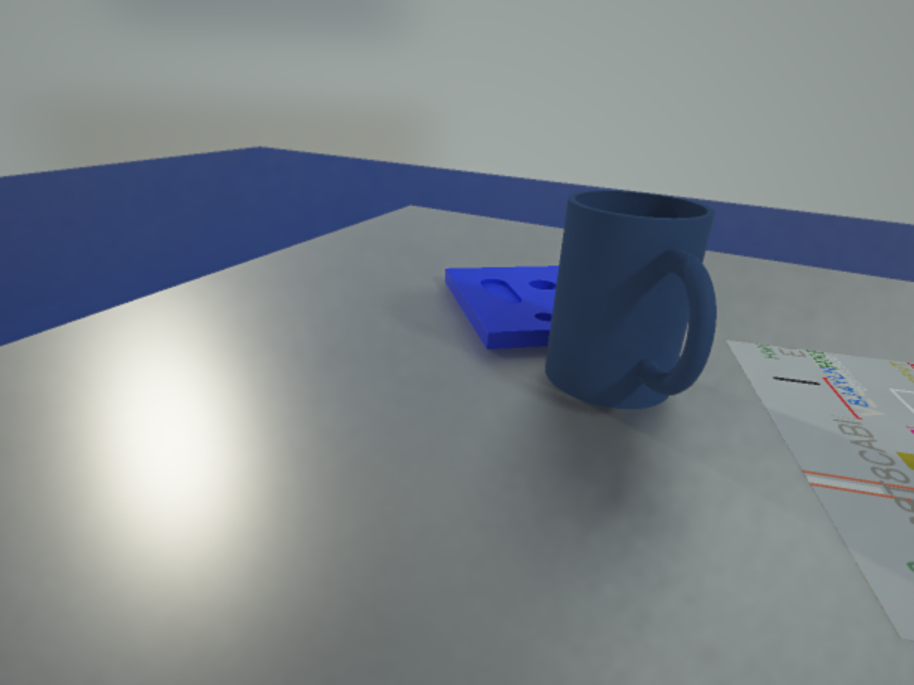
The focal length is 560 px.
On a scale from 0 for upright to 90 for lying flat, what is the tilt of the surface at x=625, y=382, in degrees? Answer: 0
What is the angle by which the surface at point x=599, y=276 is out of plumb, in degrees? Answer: 0
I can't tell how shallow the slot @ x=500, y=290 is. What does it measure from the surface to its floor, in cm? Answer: 0.4
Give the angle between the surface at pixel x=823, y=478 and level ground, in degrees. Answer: 0
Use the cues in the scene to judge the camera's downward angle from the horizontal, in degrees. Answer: 26
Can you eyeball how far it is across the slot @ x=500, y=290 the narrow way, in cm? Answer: 2.0
